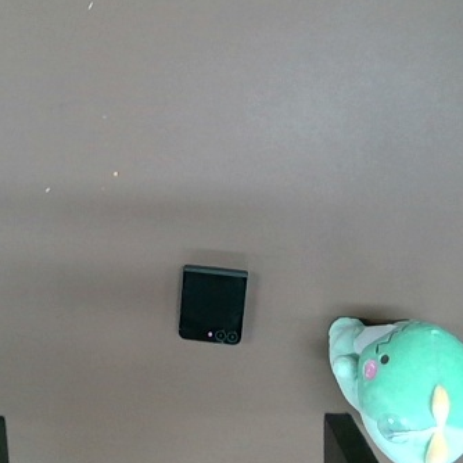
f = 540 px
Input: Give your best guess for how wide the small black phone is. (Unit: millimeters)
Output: 70
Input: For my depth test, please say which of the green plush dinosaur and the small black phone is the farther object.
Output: small black phone
